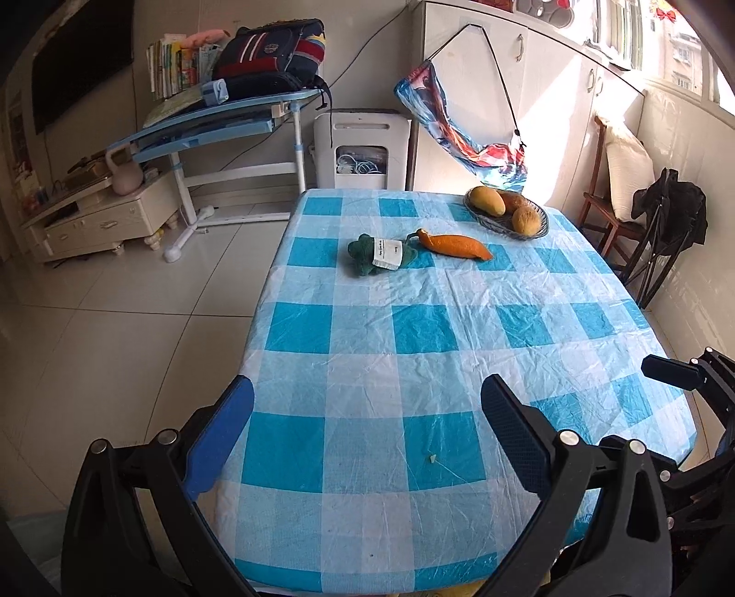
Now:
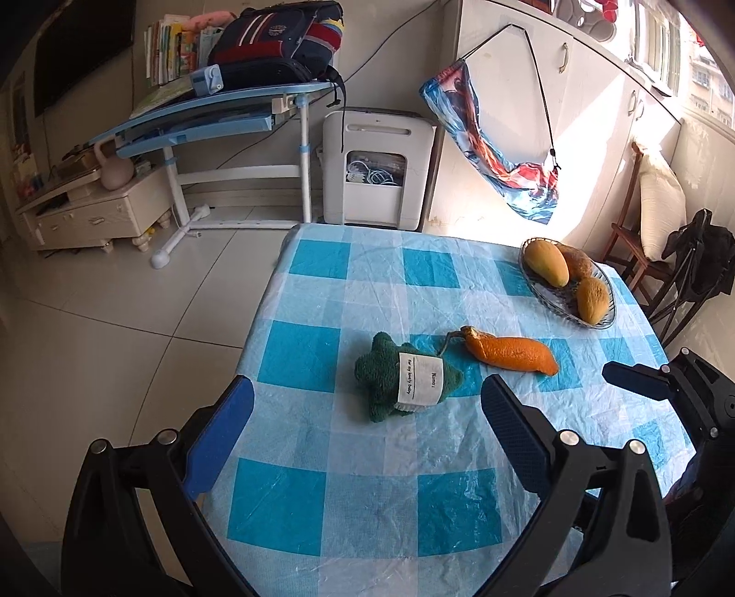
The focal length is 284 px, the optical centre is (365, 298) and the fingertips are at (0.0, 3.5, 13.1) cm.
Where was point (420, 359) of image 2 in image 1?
[387, 241]
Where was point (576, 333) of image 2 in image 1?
[512, 242]
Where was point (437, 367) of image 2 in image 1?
[398, 244]
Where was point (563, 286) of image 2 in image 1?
[501, 215]
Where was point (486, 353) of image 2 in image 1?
[433, 243]
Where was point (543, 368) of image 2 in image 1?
[478, 254]
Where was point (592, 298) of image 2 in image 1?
[523, 218]
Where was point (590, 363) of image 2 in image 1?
[524, 260]
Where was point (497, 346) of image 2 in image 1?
[441, 239]
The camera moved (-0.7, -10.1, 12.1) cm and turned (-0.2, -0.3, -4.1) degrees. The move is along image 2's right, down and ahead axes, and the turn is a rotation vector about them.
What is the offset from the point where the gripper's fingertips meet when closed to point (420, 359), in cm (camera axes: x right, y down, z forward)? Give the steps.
Same point in image 1: (387, 241)
Lens distortion: small
Without the rotation = (387, 241) rotated by (0.2, 0.3, 4.1) degrees = (393, 242)
Parallax in y = 242 − 359 = -117 px
Pixels from centre = 242 − 298 = -56 px
Depth = (focal length × move down − pixels from centre × move ahead) / parallax = (284 × (-10.1) − (-56) × 12.1) / (-117) = (-2868.4 − (-677.6)) / (-117) = -2190.8 / (-117) = 18.7 cm
Right of the camera = (x − centre x) × depth / focal length = (420 − 365) × 18.7 / 284 = 3.6 cm
Down from the camera = (y − centre y) × depth / focal length = (359 − 298) × 18.7 / 284 = 4.0 cm
From the fingertips = (right, down, depth) − fingertips = (3.6, 4.0, 18.7) − (0.0, 3.5, 13.1) = (3.6, 0.5, 5.6) cm
Would the fingertips close on that exact spot? no
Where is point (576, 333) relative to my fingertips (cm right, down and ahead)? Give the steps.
Same point in image 1: (512, 242)
Lens distortion: too large to triangulate
Depth ≈ 23.4 cm
Right of the camera ≈ 21.9 cm
Down from the camera ≈ 3.6 cm
From the fingertips = (right, down, depth) − fingertips = (21.9, 3.6, 23.4) − (0.0, 3.5, 13.1) = (21.9, 0.1, 10.3) cm
Would the fingertips close on that exact spot? no
